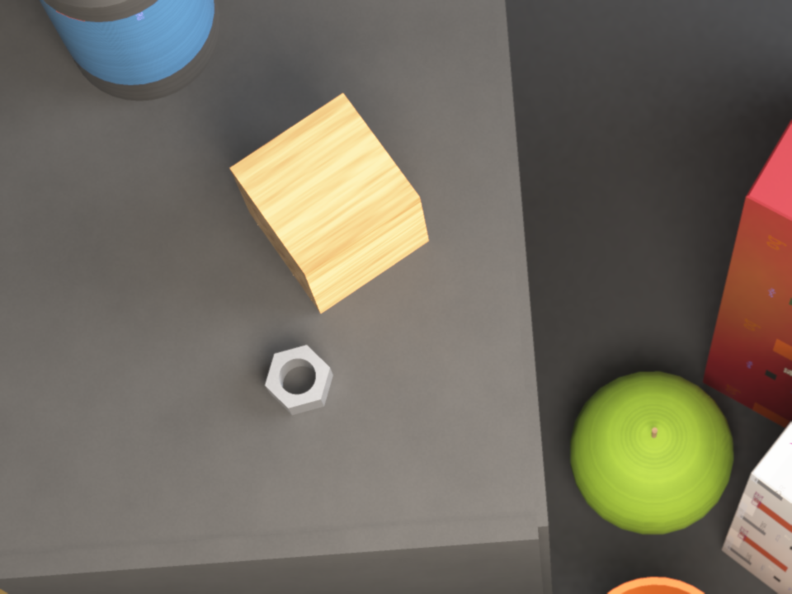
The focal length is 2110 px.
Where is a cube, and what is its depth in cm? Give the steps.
Position in the image: (332, 202)
Endpoints: (271, 243), (393, 161)
Span in the image = √((393 - 271)² + (243 - 161)²) = 147 px
True span ≈ 5.0 cm
Depth = focal length · true span / span in the image = 2110 · 5.0 / 147 = 71.8 cm
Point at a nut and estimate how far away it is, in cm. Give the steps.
Position in the image: (294, 361)
Endpoints: (274, 354), (324, 404)
Span in the image = √((324 - 274)² + (404 - 354)²) = 71 px
True span ≈ 2.3 cm
Depth = focal length · true span / span in the image = 2110 · 2.3 / 71 = 68.4 cm
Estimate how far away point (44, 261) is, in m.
0.73
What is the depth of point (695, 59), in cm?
108.1
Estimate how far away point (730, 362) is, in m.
0.97
